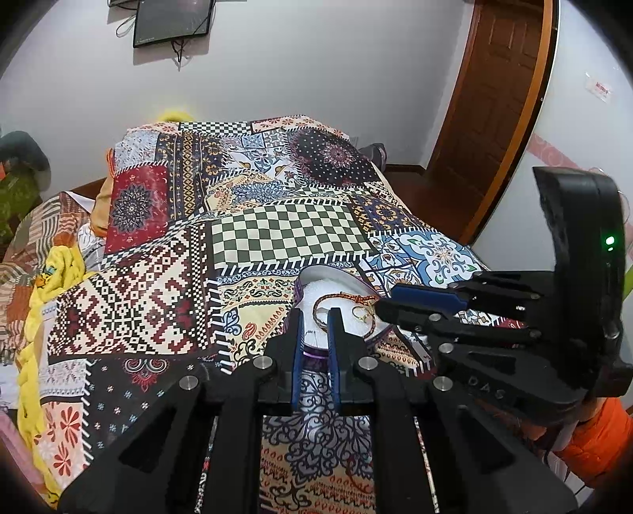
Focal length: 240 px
Guess how far the surface at (412, 85) is from the lens. Answer: 1.433 meters
what's the gap in depth from the surface at (260, 283) to the surface at (431, 172) Answer: 1.735 meters
Please report how much more distance separates the camera from the surface at (383, 58) than from the surface at (181, 257). Answer: 0.953 meters
Range to the surface at (304, 70)? Answer: 1.135 meters
Distance, the surface at (431, 172) to the surface at (181, 257)? Answer: 2.238 meters
How far is it from the surface at (304, 70) over to the surface at (326, 318)? Answer: 1.475 meters
What's the as-the-crow-flies distance from the surface at (383, 58) to the surface at (412, 85)? Answer: 0.370 meters
